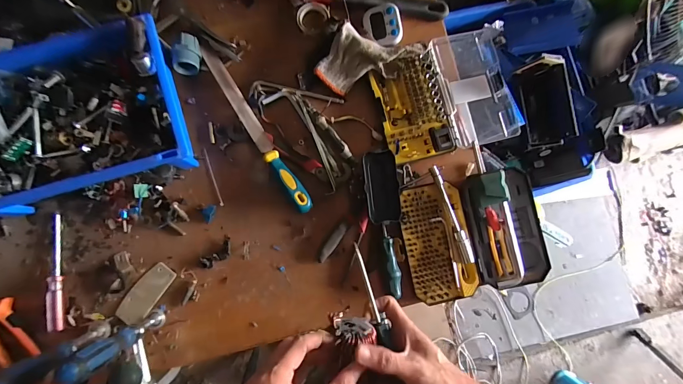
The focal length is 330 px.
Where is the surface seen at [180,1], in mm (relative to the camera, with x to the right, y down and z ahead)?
(-263, -312, 543)

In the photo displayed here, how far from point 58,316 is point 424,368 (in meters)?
0.527

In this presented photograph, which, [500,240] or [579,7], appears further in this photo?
[579,7]

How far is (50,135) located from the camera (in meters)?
0.479

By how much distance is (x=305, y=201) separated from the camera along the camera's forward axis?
0.507 metres

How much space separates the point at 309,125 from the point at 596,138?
89.0 cm

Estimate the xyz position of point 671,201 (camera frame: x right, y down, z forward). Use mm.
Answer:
(1428, 43, 1436)

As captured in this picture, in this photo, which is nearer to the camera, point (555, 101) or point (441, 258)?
point (441, 258)

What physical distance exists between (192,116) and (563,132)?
0.930 m

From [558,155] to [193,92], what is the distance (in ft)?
3.202

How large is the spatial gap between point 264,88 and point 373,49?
0.183m

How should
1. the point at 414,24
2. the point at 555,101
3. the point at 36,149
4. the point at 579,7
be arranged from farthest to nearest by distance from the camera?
1. the point at 579,7
2. the point at 555,101
3. the point at 414,24
4. the point at 36,149

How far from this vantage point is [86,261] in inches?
20.24

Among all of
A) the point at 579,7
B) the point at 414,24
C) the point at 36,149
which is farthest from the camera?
the point at 579,7

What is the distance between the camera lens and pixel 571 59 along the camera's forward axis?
3.359 feet

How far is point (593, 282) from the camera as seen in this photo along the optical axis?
130.7cm

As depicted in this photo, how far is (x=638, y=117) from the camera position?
109.1 cm

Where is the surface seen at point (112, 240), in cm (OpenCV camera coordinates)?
(-36.1, 7.6, 52.3)

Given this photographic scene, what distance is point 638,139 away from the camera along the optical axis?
1.021 meters

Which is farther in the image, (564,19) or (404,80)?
(564,19)

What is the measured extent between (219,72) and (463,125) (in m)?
0.413

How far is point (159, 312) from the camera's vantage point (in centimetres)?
51.2

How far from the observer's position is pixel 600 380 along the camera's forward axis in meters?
1.283
